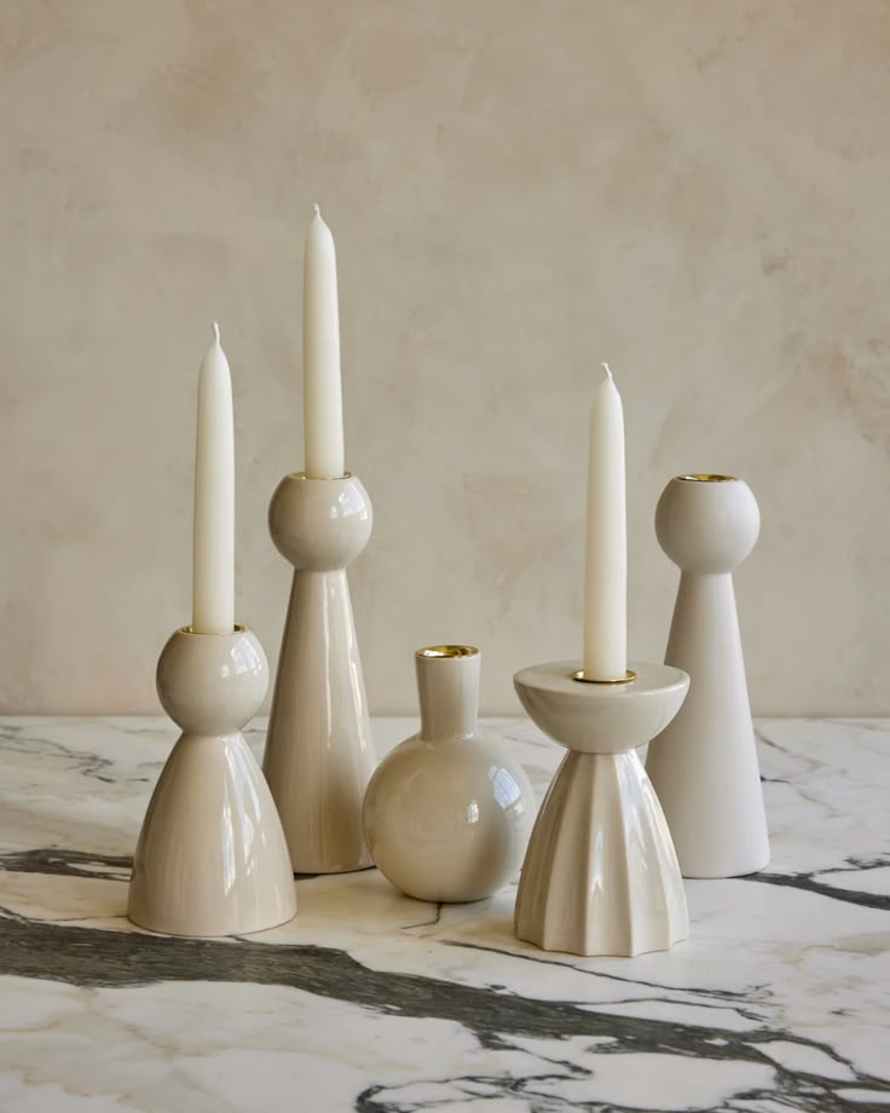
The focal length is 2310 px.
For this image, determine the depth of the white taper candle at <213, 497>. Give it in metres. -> Approximately 1.252 metres
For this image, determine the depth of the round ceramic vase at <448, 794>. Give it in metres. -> Approximately 1.288 metres
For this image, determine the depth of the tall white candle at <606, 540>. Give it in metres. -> Approximately 1.233 metres
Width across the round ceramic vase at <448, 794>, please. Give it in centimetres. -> Approximately 9.4 centimetres
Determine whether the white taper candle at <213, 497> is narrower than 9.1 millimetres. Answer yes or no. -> No
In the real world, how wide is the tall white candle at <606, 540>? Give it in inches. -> Approximately 0.8 inches
